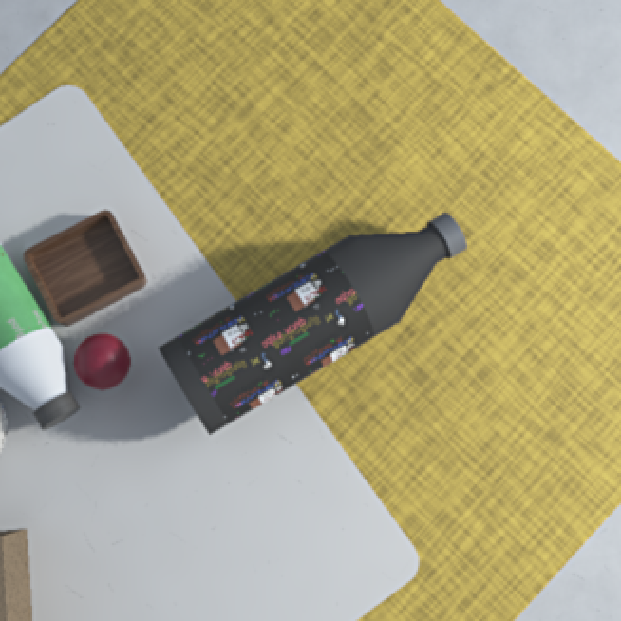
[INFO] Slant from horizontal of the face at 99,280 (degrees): 0°
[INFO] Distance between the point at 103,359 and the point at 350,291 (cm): 17 centimeters
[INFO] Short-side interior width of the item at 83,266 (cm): 5 centimeters
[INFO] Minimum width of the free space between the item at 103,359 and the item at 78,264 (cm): 2 centimeters
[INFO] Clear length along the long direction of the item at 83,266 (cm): 6 centimeters
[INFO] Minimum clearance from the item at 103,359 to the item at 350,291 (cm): 2 centimeters
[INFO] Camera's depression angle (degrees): 80°
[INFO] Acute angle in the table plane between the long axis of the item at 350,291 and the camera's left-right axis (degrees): 31°
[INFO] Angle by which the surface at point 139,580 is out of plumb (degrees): 90°
